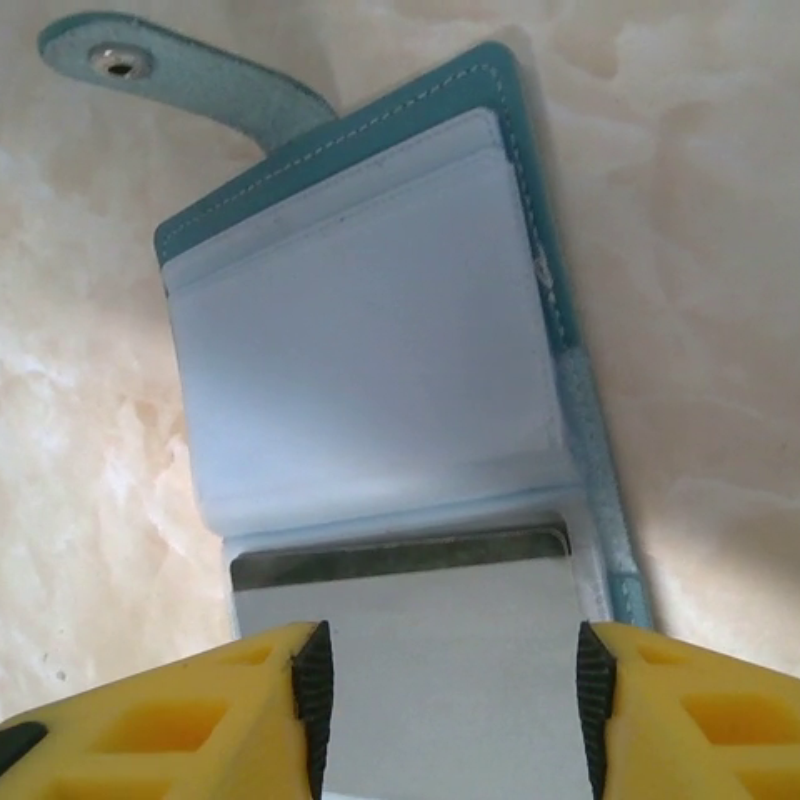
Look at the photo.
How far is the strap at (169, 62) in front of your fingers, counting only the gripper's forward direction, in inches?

4 in.

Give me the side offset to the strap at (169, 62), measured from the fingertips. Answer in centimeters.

Left by 6 cm.

